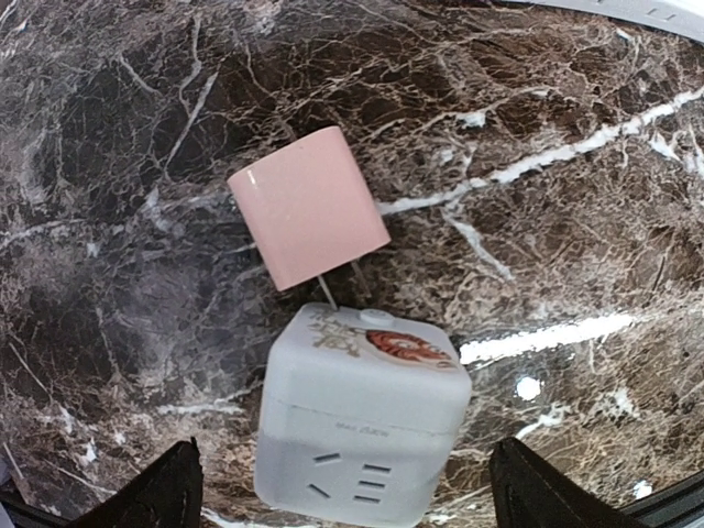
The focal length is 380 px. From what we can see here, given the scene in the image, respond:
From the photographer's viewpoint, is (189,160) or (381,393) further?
(189,160)

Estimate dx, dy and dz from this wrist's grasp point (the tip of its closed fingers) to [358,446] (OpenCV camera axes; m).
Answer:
(0.002, -0.006, 0.001)

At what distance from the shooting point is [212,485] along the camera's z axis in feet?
0.549

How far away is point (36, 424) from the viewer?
17.8 centimetres

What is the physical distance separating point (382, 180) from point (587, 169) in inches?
3.44

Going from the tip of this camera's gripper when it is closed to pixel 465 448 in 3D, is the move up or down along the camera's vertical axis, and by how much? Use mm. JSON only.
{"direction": "down", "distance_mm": 29}

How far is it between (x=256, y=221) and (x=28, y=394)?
0.209 m

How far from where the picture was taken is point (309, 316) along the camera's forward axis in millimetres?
122

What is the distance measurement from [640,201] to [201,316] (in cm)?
20.0

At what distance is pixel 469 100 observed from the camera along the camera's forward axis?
0.131m

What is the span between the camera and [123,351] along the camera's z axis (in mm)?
161

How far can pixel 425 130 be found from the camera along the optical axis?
5.30 inches

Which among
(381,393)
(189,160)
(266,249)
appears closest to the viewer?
(381,393)

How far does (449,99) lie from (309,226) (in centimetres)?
7.4

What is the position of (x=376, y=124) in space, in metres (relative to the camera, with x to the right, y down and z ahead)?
(0.013, -0.053, 0.136)

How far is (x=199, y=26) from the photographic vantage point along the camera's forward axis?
135mm

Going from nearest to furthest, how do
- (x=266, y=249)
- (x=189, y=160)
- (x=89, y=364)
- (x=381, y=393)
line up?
(x=381, y=393) → (x=266, y=249) → (x=189, y=160) → (x=89, y=364)

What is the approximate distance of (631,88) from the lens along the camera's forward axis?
12.2cm

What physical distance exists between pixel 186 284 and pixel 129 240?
3.5 centimetres

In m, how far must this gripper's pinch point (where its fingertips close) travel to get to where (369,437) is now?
0.010

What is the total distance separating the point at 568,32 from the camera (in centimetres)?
12.2

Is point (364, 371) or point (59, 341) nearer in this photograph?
point (364, 371)

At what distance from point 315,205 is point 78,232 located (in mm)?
127

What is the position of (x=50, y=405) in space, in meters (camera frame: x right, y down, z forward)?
(-0.181, 0.087, 0.174)

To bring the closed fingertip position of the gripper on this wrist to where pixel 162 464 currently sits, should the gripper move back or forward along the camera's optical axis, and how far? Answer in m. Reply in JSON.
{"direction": "back", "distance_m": 0.019}

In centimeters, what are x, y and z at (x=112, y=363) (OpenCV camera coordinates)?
(-11.6, 5.0, 16.2)
